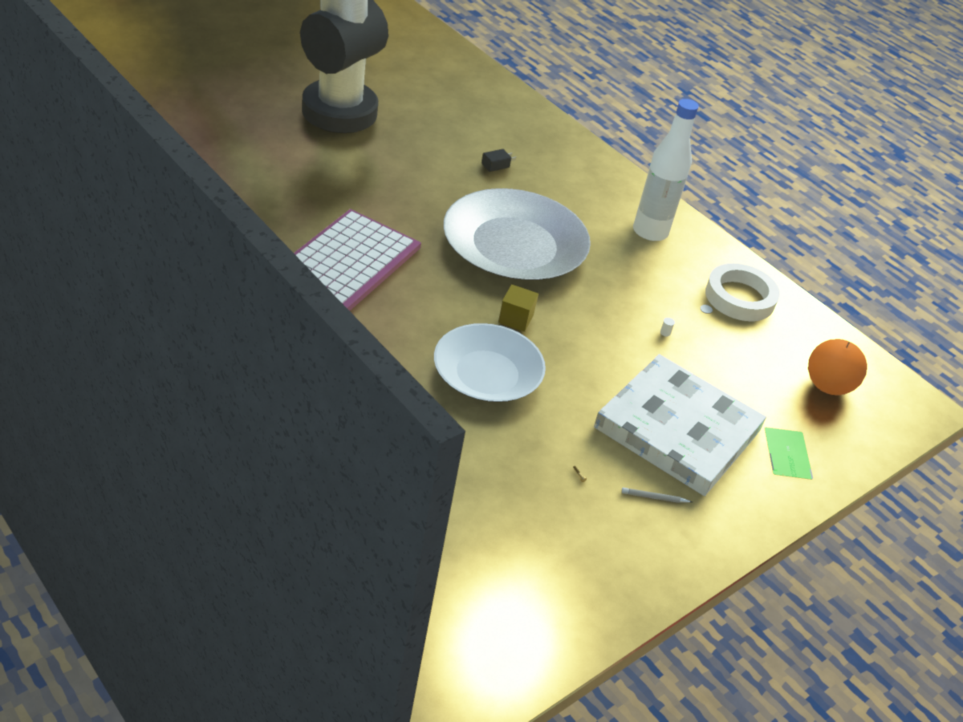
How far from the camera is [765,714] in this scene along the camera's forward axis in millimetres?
2015

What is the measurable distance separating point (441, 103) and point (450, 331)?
641mm

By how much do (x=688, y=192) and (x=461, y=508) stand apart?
2.047 meters

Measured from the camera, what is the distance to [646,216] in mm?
1798

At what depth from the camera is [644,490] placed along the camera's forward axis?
142.7 centimetres

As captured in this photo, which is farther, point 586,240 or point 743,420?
point 586,240

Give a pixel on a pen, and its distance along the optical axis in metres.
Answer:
(654, 496), 1.414 metres

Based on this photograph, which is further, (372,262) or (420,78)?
(420,78)

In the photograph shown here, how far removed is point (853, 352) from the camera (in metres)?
1.569

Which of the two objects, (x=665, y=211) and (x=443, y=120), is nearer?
(x=665, y=211)

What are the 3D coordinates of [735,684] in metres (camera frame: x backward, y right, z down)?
(-2.051, 0.457, 0.582)

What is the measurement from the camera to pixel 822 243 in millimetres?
3119

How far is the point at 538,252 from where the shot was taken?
1749 mm

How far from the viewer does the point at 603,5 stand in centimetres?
401.2

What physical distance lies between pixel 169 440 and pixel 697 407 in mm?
710

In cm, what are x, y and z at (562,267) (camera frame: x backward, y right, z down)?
(-170.9, 12.1, -14.0)

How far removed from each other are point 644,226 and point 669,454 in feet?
1.638

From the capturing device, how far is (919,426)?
62.48 inches
